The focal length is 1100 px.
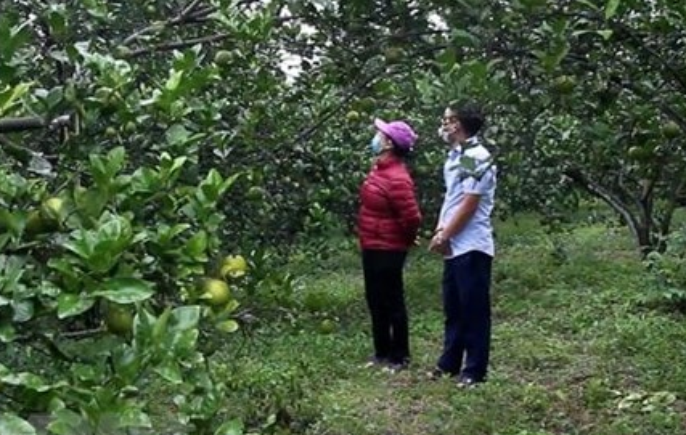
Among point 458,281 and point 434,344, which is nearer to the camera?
point 458,281

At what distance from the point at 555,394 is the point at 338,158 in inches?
100

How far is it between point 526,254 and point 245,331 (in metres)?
7.37

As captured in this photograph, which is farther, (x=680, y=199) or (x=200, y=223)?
(x=680, y=199)

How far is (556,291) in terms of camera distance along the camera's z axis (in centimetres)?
756

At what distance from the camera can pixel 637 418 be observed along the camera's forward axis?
4.35 meters

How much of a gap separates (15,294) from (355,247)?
8.09 meters

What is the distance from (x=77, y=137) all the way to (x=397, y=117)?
372cm

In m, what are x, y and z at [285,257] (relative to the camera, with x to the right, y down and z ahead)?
(-0.36, 0.25, 6.76)

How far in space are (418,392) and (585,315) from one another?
6.66 ft

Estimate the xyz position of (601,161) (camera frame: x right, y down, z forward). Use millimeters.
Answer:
(996, -217, 4262)

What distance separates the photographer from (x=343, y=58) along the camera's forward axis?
11.1ft

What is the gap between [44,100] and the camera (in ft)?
6.99

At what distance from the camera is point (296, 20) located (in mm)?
3341

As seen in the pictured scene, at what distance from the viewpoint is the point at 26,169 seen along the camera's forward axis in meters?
2.15

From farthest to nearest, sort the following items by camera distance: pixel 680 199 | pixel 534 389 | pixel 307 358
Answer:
pixel 680 199
pixel 307 358
pixel 534 389

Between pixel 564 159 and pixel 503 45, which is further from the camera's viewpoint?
pixel 564 159

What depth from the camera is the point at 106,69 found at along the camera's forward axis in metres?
2.12

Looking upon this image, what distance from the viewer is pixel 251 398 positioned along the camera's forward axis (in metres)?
4.54

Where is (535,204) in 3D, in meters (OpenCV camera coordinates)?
(1.50, -0.10, 8.62)

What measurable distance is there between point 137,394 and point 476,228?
128 inches

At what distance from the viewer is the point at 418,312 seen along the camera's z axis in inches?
286

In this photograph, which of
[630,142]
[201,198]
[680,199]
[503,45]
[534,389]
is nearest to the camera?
[201,198]
